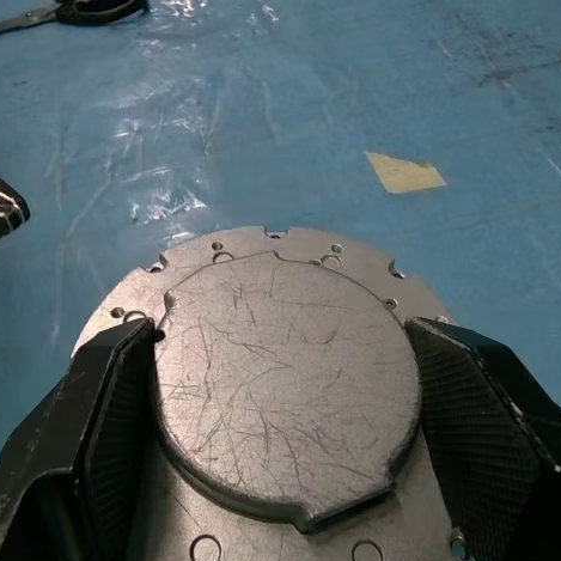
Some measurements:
how long is the tape scrap actually, not in the image
Use centimetres.
~3 cm

Give me the depth of the tape scrap. Use centimetres.
~20 cm

need distance the scratched grey lid to the scissors
Use centimetres.
~33 cm

i need the depth for the scissors
Use centimetres.
~31 cm

What is the distance between the camera and the scratched grey lid, in centimetres?
~9 cm

